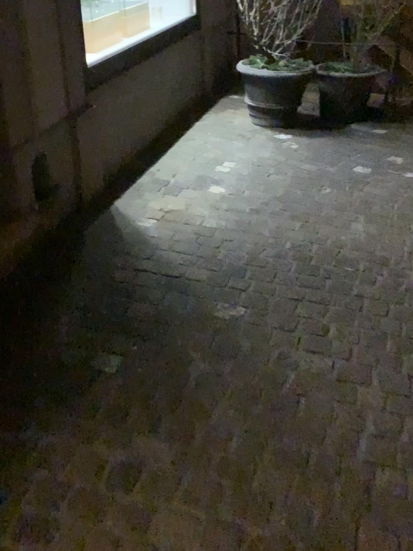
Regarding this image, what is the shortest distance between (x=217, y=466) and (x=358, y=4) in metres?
3.72

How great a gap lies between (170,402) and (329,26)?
3.53 meters

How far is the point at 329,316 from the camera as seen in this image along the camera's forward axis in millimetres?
2533

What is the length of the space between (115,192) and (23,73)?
3.42 feet

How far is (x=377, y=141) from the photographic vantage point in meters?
4.60

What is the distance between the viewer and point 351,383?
7.18 feet

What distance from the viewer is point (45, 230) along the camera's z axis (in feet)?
9.94

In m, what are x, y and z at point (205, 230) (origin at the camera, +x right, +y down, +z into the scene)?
(-0.01, -0.21, 3.16)

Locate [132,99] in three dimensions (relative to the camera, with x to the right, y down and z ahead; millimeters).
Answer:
(-445, -1047, 3943)

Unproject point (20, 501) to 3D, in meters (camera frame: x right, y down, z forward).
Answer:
(-0.47, 0.56, 1.72)

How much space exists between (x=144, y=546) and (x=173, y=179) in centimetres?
245

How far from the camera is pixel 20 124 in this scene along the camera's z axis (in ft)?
8.90

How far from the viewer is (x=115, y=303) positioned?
2.55m

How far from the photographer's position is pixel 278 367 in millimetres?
2248

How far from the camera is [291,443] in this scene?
6.36ft

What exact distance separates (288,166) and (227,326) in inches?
73.9

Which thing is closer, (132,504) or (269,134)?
(132,504)

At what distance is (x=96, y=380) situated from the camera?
7.08 feet

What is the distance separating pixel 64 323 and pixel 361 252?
1.36 meters
